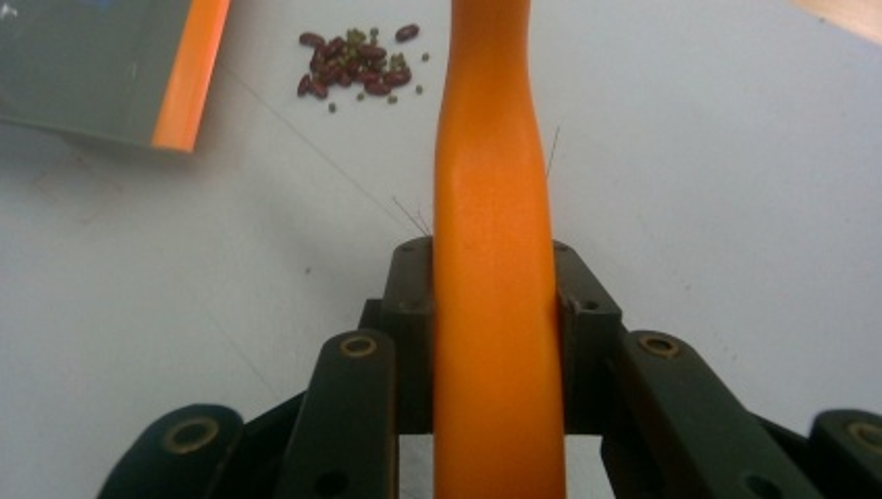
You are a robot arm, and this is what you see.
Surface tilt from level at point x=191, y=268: 0°
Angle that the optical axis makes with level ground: 64°
